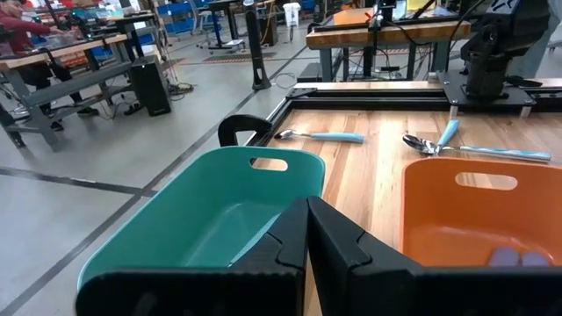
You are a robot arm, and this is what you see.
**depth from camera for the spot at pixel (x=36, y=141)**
Approximately 2.91 m.

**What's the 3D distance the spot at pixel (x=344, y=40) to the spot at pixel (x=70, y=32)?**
Around 2.99 m.

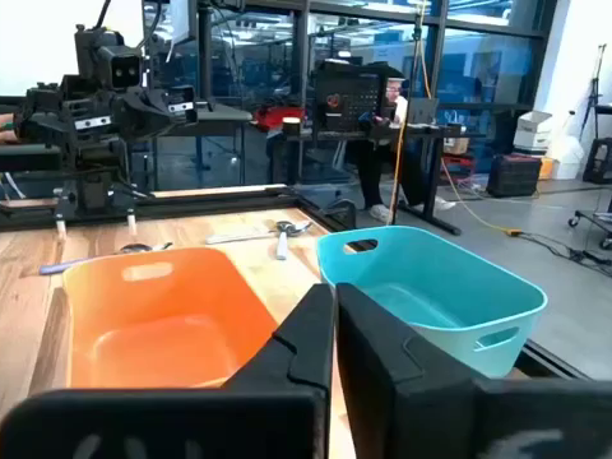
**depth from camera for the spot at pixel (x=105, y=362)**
Approximately 0.36 m.

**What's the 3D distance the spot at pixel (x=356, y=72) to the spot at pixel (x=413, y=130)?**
Around 0.63 m.

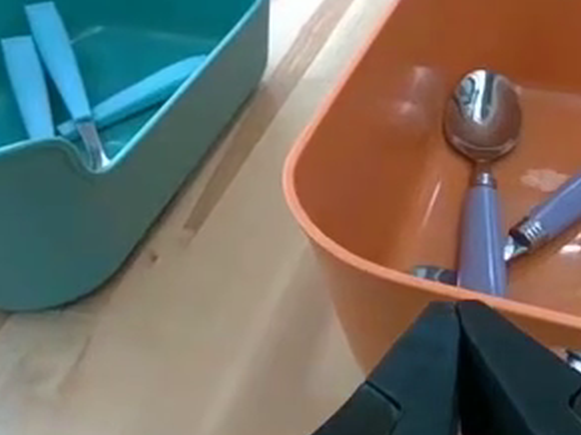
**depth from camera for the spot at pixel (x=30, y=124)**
Approximately 0.30 m.

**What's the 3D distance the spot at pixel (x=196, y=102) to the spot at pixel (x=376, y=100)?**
Around 0.08 m.

